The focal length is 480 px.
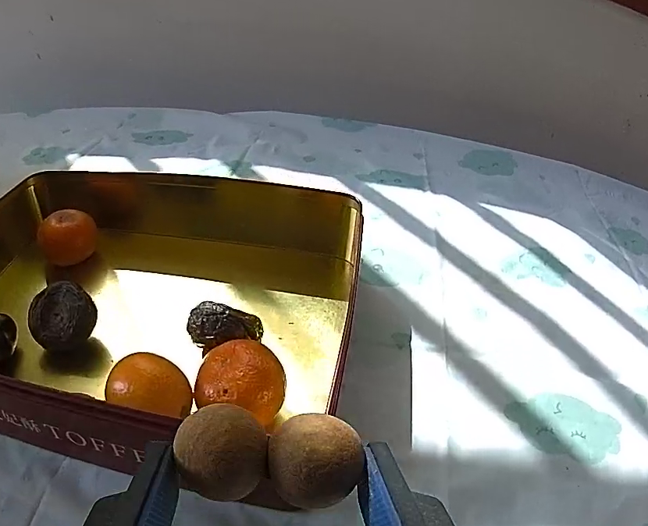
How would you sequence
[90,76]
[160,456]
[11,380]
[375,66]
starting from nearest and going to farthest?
1. [160,456]
2. [11,380]
3. [375,66]
4. [90,76]

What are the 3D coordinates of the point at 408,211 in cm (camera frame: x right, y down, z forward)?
(6.8, -4.1, 37.8)

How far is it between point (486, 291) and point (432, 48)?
408 mm

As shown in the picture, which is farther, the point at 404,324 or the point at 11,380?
the point at 404,324

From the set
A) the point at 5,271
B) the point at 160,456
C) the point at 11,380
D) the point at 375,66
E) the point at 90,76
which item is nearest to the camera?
the point at 160,456

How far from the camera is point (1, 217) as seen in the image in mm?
267

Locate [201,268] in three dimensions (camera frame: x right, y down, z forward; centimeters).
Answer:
(-7.6, 0.3, 29.5)

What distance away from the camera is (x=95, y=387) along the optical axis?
212 millimetres

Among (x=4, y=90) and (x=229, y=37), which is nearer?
(x=229, y=37)

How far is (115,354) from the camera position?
0.231 meters

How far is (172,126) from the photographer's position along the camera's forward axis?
501 mm

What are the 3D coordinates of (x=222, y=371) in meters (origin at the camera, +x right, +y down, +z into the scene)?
(-0.041, 0.044, 0.189)

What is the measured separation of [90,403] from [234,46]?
1.920 ft

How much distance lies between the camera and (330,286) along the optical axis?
29.1 cm

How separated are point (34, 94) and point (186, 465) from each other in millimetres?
823

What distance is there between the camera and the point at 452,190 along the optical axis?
0.419 metres

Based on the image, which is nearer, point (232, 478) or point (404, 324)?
point (232, 478)

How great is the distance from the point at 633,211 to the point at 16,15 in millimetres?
924

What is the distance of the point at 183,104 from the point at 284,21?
0.198 metres

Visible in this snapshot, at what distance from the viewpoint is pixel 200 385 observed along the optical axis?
7.42 inches

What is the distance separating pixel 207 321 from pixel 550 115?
0.574 m

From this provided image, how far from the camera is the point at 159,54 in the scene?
632 mm

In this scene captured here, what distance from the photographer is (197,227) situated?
12.36 inches
